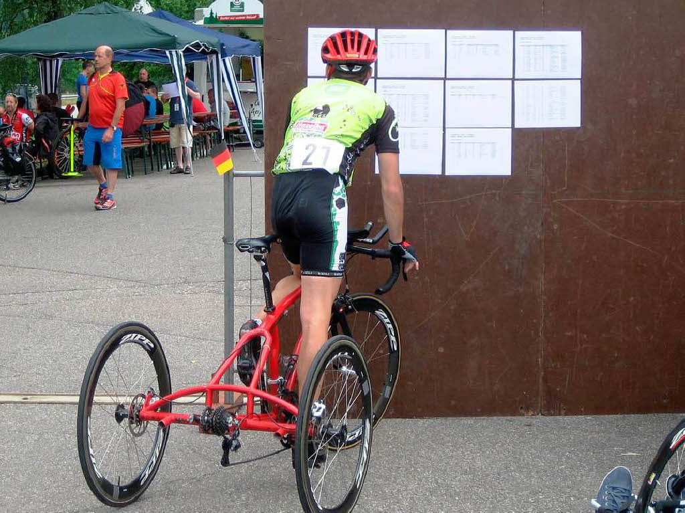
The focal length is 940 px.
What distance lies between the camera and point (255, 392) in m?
3.68

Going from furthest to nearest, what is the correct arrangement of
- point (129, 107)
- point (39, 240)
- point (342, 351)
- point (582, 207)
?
point (129, 107) > point (39, 240) > point (582, 207) > point (342, 351)

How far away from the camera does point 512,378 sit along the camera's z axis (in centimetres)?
516

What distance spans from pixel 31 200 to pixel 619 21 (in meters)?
11.5

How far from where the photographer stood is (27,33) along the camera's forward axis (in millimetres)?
16828

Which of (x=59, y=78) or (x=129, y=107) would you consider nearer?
(x=129, y=107)

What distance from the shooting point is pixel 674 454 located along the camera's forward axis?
3.28m

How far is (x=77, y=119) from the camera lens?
15.9 metres

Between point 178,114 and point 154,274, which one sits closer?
point 154,274

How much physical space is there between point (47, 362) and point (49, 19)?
17.5 metres

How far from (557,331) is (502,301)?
0.35 metres

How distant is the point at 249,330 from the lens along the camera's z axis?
13.0 feet

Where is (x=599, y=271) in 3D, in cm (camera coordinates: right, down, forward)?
(139, 8, 508)

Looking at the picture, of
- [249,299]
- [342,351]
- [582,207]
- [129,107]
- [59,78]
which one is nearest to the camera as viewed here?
[342,351]

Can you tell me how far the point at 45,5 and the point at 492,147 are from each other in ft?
62.9

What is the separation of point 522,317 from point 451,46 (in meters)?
1.51

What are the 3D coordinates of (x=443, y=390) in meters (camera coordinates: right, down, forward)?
(0.56, 0.74, 5.18)

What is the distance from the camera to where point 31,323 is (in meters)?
7.14

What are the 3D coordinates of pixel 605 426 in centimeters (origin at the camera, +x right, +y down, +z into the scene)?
(141, 92, 504)

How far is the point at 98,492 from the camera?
3.74m

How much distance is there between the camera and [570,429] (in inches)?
197

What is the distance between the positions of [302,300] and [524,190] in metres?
1.58
